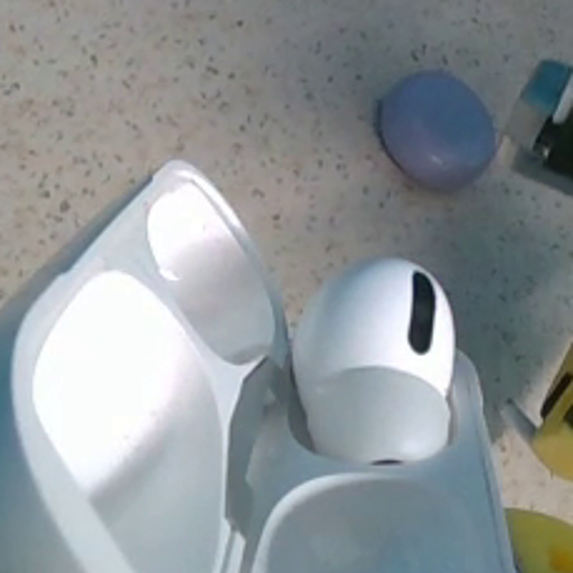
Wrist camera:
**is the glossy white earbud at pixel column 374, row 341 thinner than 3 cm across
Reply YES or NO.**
YES

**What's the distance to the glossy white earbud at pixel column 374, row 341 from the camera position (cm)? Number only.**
8.2

